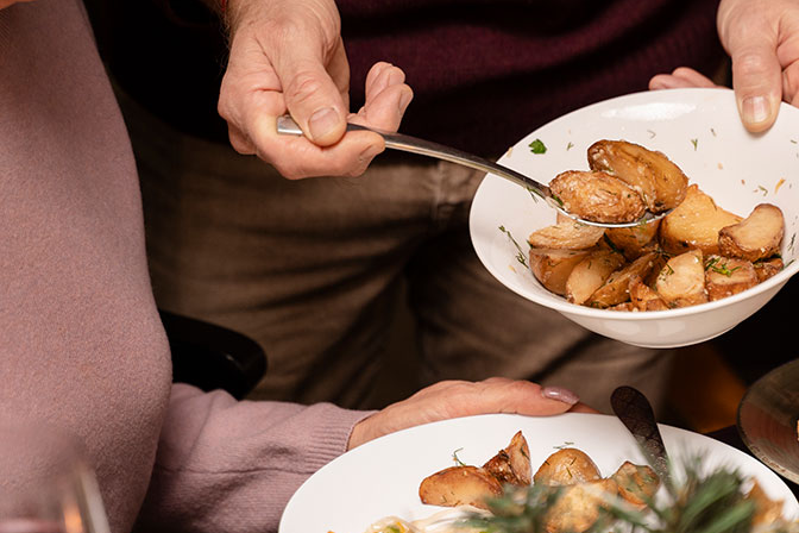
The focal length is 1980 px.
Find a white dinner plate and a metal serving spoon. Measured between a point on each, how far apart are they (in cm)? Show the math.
White dinner plate: pixel (471, 444), depth ≈ 114.3 cm
Metal serving spoon: pixel (467, 161), depth ≈ 111.8 cm
Offset in the image plane ≈ 16.0 cm
Depth offset = 114.3 − 111.8 = 2.5 cm
Distance = √(offset in the image plane² + depth offset²) = √(16.0² + 2.5²) = 16.2 cm
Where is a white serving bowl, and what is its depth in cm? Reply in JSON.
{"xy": [706, 163], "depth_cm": 121.6}
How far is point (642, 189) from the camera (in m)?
1.14
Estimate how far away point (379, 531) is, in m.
1.07
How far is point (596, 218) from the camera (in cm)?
112.0
